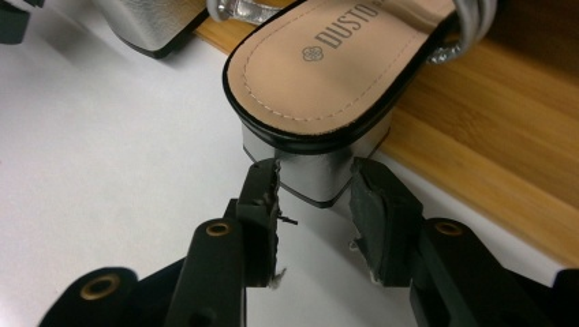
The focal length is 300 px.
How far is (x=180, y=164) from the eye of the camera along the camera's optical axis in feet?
0.526

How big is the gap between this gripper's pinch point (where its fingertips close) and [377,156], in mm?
49

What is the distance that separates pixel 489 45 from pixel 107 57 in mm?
227

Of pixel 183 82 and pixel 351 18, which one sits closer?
pixel 351 18

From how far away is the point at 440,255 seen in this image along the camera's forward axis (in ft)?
0.198

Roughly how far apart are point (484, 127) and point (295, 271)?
0.110 metres

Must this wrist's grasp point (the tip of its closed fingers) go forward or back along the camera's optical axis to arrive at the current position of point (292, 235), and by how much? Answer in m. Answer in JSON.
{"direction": "forward", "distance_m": 0.027}

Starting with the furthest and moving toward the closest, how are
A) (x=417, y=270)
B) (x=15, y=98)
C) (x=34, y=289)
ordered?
(x=15, y=98) > (x=34, y=289) > (x=417, y=270)

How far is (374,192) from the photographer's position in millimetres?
79

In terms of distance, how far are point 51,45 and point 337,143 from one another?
0.759 ft

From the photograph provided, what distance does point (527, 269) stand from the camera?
0.401ft

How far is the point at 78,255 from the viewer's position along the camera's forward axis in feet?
0.497

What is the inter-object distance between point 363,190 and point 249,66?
0.051m

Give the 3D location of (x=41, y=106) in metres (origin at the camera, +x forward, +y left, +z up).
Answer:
(0.188, 0.158, 0.036)

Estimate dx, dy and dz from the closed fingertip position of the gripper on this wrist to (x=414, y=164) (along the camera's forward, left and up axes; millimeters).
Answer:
(24, -49, 6)

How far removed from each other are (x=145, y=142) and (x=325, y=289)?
125 millimetres

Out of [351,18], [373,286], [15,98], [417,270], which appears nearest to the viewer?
[417,270]

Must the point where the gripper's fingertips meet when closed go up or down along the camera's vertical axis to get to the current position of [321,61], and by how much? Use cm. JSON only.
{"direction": "up", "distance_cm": 3.8}

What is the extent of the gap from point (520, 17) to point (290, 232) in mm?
165

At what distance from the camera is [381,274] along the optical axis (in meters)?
0.079

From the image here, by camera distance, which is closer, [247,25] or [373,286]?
[373,286]

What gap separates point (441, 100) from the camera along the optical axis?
0.145m

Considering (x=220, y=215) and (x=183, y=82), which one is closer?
(x=220, y=215)

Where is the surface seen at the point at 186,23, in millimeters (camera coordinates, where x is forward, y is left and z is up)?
(175, 61, 83)

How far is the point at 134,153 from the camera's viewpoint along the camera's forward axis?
0.547ft

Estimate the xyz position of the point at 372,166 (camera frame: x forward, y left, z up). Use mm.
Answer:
(91, -25, -1)

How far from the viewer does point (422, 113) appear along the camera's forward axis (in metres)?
0.144
